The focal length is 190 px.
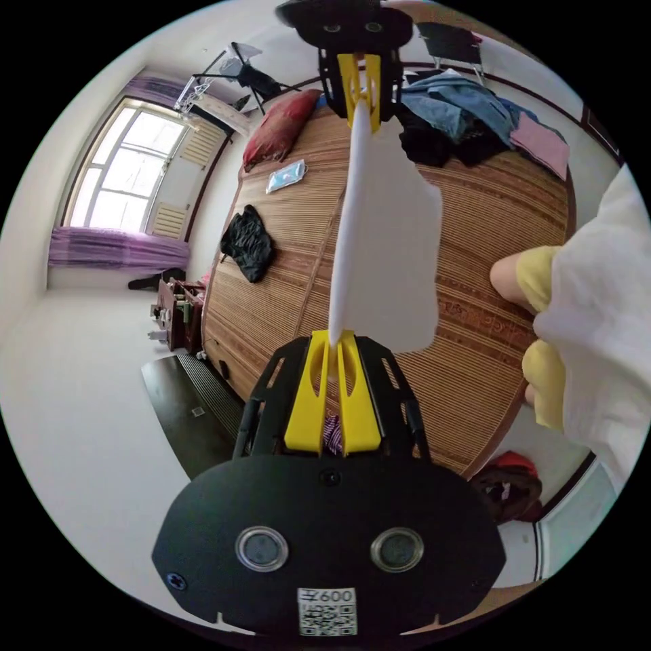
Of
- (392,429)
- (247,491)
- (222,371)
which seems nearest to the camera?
(247,491)

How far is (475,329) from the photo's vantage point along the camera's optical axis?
59.4 centimetres

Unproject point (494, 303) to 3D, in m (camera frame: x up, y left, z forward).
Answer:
(0.105, -0.619, 0.550)

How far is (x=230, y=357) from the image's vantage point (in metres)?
1.384

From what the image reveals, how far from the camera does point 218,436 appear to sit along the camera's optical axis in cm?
99.4

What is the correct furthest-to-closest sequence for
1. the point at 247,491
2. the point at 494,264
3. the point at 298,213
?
the point at 298,213 → the point at 494,264 → the point at 247,491

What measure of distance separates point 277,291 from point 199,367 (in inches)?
46.86

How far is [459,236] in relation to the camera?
59.7 centimetres

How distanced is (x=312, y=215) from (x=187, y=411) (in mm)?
1519

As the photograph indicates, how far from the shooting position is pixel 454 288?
627mm

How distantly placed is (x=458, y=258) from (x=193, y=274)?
407.5 cm

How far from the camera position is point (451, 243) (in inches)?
24.22

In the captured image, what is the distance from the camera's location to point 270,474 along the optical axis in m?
0.047

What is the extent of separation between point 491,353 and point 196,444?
157.8 cm

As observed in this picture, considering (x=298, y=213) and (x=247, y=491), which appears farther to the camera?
(x=298, y=213)

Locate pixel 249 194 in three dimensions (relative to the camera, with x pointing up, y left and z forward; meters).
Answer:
(1.070, 0.622, 1.188)

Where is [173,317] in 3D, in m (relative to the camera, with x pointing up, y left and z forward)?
(0.147, 1.656, 1.630)

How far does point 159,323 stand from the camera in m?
1.873

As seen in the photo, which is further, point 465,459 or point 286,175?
point 286,175

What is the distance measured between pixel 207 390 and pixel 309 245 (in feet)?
4.438

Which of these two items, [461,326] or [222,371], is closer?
[461,326]

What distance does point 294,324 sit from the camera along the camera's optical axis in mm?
1020

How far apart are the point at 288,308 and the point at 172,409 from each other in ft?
3.708
